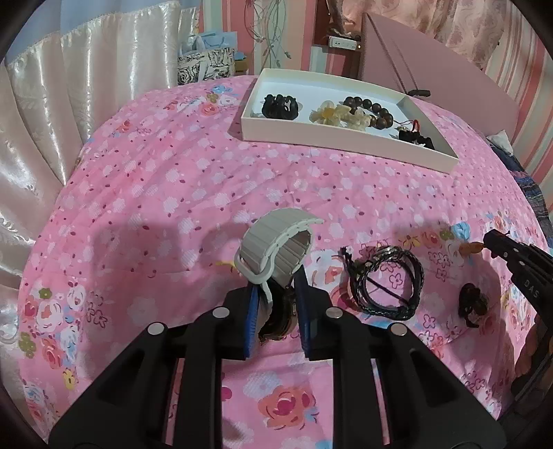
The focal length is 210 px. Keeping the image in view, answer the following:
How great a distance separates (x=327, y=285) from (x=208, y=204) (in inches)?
5.04

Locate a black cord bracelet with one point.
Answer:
(384, 287)

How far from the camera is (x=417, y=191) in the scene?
22.2 centimetres

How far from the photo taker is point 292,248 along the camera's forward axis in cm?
11.4

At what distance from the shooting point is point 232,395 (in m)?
0.11

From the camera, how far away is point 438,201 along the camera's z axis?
21.6 cm

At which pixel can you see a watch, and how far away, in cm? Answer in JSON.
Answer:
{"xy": [277, 238], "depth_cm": 9.0}

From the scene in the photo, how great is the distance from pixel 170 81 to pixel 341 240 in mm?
576

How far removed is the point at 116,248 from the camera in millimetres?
145

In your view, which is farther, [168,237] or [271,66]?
[271,66]

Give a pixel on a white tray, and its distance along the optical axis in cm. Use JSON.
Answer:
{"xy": [346, 140], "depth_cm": 24.2}

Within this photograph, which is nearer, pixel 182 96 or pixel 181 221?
pixel 181 221

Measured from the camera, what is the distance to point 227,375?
0.376 ft

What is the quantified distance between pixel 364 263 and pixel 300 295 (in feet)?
0.31

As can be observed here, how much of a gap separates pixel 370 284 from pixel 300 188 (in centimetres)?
11.4

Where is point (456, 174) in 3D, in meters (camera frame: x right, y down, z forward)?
(0.300, -0.075, 0.255)

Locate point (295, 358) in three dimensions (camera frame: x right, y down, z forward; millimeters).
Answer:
(13, 95, 124)

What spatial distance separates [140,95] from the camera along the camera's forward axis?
404 millimetres

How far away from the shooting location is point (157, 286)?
0.476ft

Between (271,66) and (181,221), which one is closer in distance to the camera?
(181,221)
